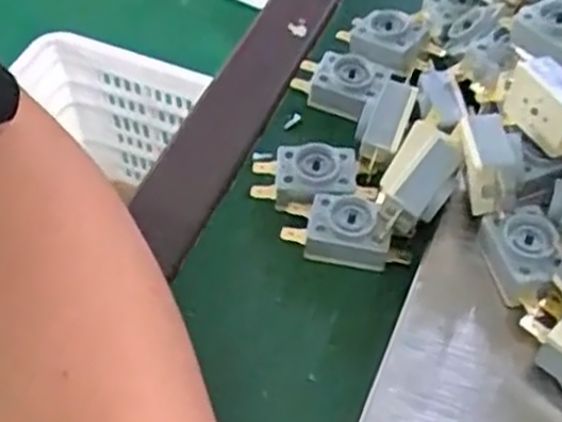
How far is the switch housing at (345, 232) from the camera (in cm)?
35.5
